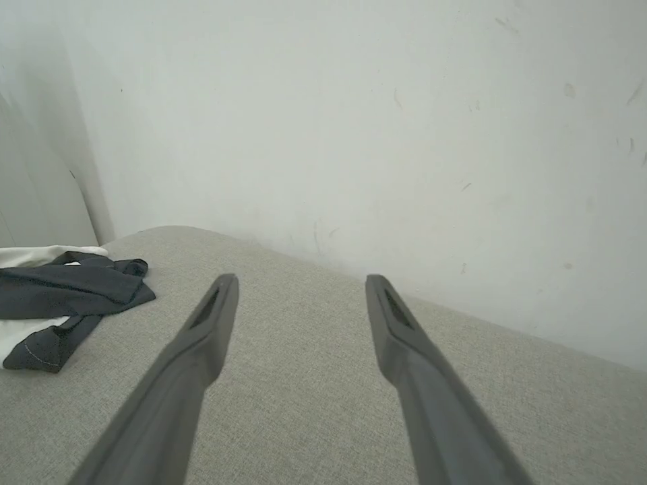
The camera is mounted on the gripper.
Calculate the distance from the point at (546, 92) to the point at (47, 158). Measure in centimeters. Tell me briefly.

Somewhere around 110.2 centimeters.

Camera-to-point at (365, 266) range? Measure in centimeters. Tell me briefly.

The depth is 61.2 centimeters.

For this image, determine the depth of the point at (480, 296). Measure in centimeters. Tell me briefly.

Somewhere near 53.5 centimeters.

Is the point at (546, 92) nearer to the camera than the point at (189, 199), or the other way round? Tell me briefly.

Should be the point at (546, 92).

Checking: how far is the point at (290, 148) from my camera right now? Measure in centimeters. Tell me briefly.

The camera is 58.6 centimeters from the point at (290, 148).

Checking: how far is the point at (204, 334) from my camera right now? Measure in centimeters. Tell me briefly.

About 8.1 centimeters from the camera.

